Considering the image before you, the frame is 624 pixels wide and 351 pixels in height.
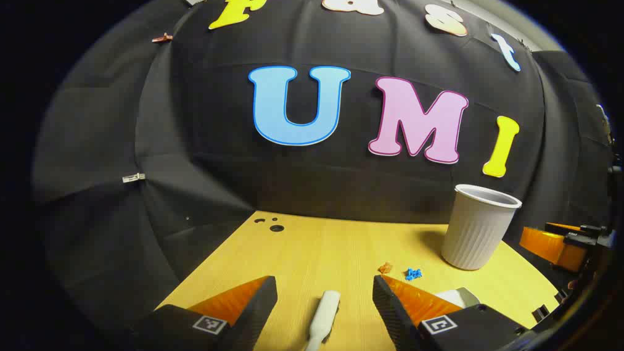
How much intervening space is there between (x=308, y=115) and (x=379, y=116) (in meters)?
0.23

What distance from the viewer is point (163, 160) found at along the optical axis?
58.5 cm

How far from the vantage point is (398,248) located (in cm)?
54.8

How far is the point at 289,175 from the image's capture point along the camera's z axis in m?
0.72

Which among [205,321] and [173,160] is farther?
[173,160]

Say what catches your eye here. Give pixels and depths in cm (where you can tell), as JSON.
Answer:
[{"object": "ribbed white garbage bin", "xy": [477, 228]}, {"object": "small white broom", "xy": [317, 333]}, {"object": "blue scrap", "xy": [414, 273], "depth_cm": 40.3}, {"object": "orange scrap", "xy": [385, 268], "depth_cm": 44.2}]

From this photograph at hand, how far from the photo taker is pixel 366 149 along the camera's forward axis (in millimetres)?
648

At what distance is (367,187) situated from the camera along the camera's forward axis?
0.69 meters

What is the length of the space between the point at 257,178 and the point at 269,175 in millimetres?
53

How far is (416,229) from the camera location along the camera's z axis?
0.67 metres

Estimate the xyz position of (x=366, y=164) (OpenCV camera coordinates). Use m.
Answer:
(0.189, -0.046, 0.665)

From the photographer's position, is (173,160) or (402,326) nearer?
(402,326)

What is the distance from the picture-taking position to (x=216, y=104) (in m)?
0.64

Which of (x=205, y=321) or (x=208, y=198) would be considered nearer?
(x=205, y=321)

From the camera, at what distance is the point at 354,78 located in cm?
57.6

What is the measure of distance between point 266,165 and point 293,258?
0.39 meters

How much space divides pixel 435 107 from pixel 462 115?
0.11 m

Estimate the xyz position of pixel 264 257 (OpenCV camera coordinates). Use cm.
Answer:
(-14.0, 26.6, 51.4)
